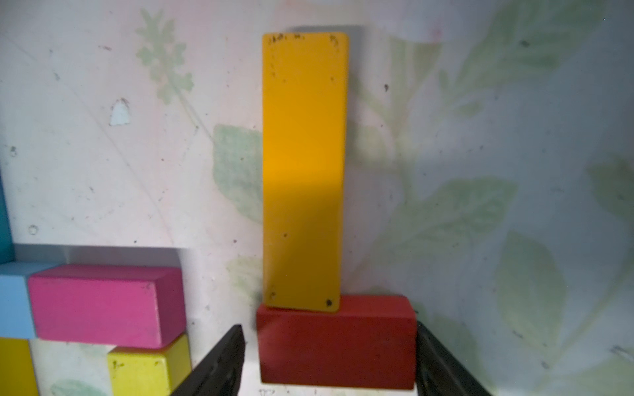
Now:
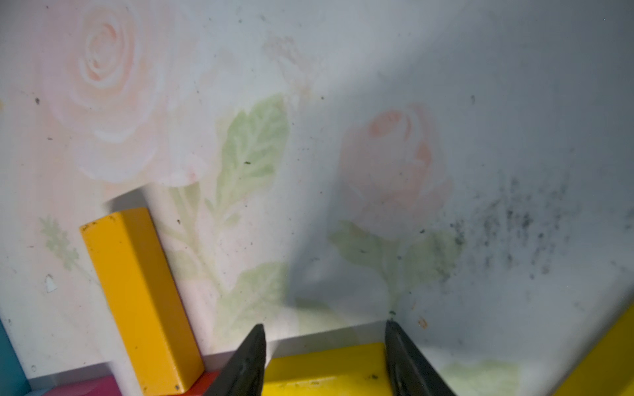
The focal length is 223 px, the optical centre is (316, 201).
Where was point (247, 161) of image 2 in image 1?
[525, 41]
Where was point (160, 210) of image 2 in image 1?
[364, 64]
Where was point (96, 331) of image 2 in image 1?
[176, 202]
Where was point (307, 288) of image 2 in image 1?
[531, 221]
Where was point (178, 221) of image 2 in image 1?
[386, 86]
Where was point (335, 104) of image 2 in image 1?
out of view
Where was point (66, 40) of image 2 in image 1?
out of view
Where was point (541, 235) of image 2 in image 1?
out of view
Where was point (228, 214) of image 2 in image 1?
[466, 100]
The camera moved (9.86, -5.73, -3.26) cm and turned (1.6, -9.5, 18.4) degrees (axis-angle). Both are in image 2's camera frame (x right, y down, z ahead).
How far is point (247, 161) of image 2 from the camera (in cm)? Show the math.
Match in image 1: (525, 41)
Lens distortion: small, but non-square pixels can throw off triangulation
Depth by eye ≈ 10.2 cm
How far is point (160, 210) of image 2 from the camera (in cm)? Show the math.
Match in image 1: (364, 64)
Lens distortion: small, but non-square pixels can throw off triangulation
Depth by eye ≈ 11.7 cm
